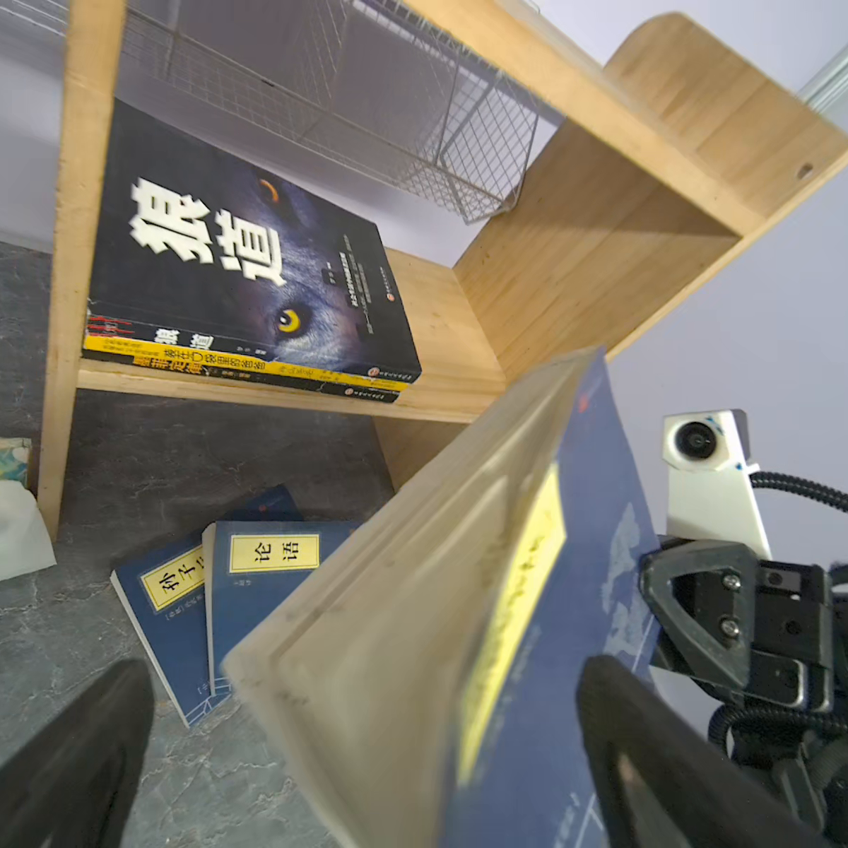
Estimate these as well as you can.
[request] Do the jaws appear to the right of the yellow title label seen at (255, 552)?
1) Yes
2) No
[reply] 1)
[request] Is the gripper located right or left of the navy book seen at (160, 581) in the camera view?
1) left
2) right
[reply] 2)
